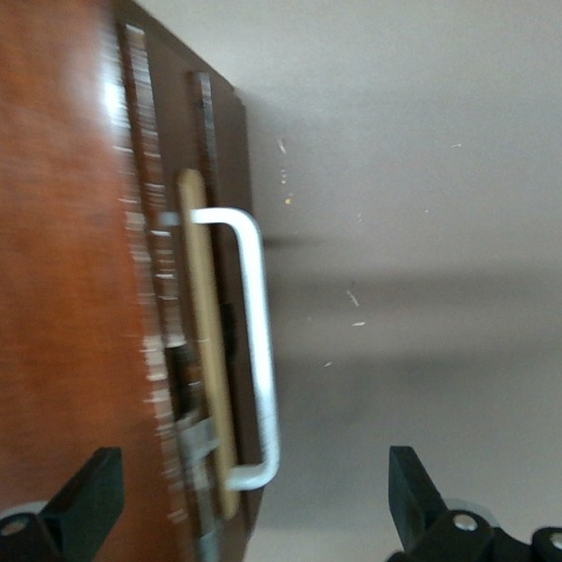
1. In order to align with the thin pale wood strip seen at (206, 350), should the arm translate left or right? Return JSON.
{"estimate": "left"}
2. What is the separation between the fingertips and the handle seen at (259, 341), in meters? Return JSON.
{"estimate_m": 0.087}
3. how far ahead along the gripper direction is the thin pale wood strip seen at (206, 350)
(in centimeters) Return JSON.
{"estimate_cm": 7.3}
